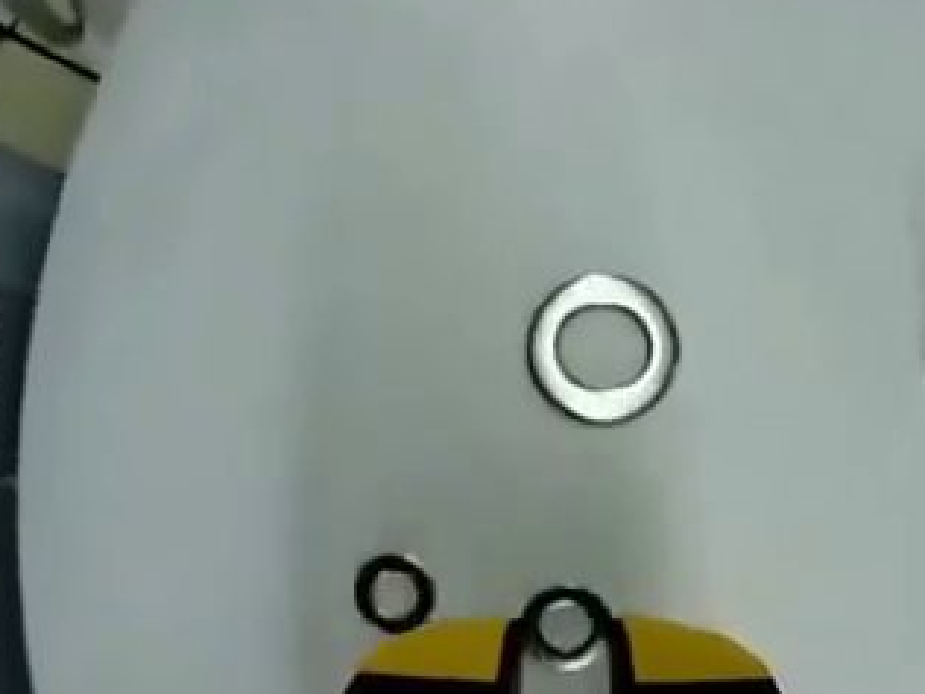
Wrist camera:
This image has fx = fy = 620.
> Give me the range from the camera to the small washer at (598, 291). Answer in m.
0.147 m
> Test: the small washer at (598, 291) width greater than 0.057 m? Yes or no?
no
